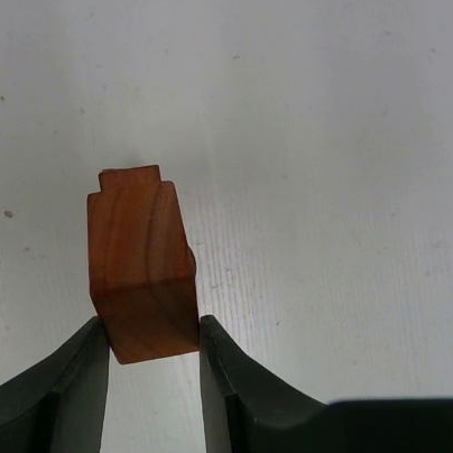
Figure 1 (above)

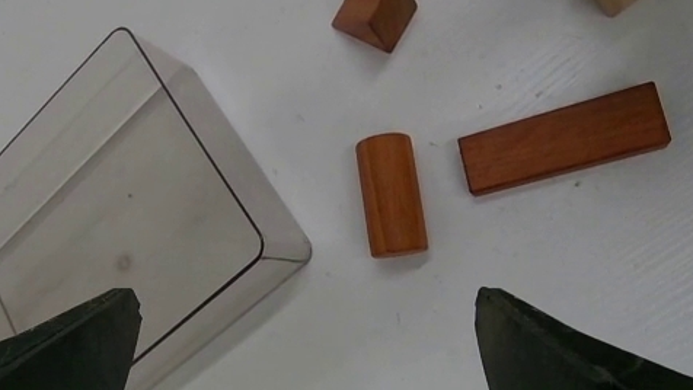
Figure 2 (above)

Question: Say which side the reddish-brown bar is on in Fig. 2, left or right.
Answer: right

